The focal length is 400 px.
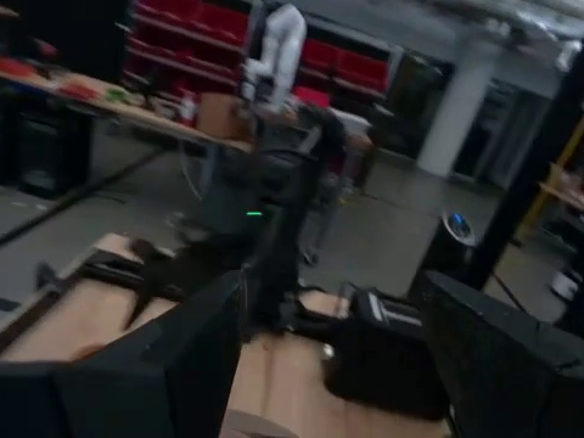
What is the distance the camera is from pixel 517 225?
0.691 meters

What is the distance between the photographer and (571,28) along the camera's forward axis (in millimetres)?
5130

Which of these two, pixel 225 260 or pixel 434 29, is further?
pixel 434 29

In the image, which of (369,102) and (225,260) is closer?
(225,260)

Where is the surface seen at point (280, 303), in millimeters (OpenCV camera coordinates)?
(-23, 173, 803)

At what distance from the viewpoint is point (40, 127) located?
273.8 cm

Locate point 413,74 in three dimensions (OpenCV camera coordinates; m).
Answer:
(1.687, -2.006, 5.441)

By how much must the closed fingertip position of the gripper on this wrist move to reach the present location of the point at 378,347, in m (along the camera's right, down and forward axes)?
(0.132, 0.193, 0.538)

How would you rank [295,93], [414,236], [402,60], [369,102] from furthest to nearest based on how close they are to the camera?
[402,60]
[369,102]
[414,236]
[295,93]

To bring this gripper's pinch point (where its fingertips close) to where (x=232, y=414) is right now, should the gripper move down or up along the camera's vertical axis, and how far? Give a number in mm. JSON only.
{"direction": "down", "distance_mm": 273}

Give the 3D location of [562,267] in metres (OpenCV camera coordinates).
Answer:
(3.434, 0.610, 4.858)

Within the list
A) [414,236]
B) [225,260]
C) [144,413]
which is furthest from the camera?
[414,236]

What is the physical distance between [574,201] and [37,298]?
5.783m

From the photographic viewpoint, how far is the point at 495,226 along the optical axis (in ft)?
2.314

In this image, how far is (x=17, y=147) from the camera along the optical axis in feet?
9.343

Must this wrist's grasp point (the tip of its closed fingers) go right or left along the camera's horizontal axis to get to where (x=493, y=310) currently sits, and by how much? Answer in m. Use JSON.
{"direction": "right", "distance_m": 0.028}

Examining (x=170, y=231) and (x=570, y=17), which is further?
(x=570, y=17)

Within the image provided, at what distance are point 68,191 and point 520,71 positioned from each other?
5.792 meters

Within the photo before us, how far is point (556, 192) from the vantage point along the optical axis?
16.882 ft

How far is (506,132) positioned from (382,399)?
6.113 metres

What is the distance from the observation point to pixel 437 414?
685 millimetres

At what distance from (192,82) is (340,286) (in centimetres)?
317.1

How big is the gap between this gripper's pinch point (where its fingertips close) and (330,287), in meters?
2.767

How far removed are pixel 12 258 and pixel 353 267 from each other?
2295mm

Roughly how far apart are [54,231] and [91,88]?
124.8 cm

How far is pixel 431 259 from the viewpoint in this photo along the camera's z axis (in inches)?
55.99

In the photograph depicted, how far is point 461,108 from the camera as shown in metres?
5.569
